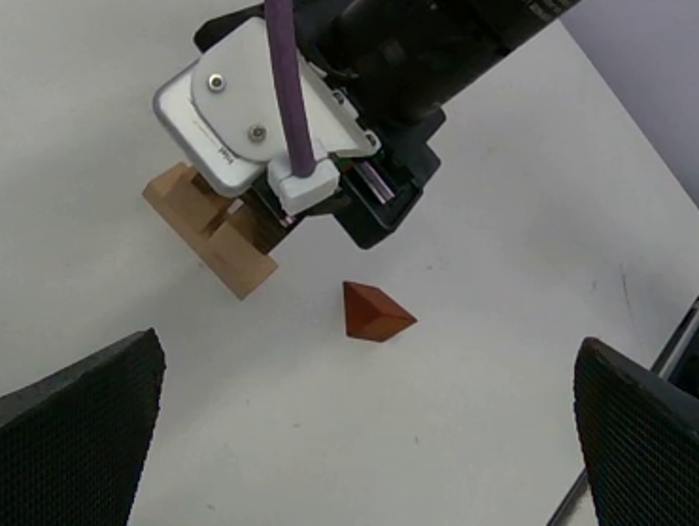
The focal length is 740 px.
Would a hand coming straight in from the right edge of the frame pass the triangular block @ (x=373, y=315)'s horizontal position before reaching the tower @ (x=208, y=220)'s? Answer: yes
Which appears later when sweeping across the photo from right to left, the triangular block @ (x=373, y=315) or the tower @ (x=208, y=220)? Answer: the tower
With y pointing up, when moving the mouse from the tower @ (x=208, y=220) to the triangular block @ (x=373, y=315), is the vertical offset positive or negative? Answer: negative
